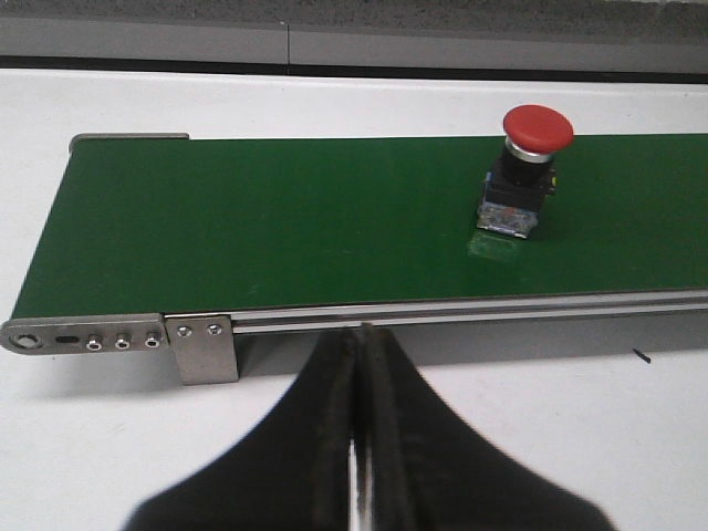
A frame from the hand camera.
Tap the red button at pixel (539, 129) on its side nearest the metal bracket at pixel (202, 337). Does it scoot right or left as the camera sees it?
right
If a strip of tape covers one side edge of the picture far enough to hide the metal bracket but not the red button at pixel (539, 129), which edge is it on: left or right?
left
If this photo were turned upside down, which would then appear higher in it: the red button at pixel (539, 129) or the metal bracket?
the metal bracket
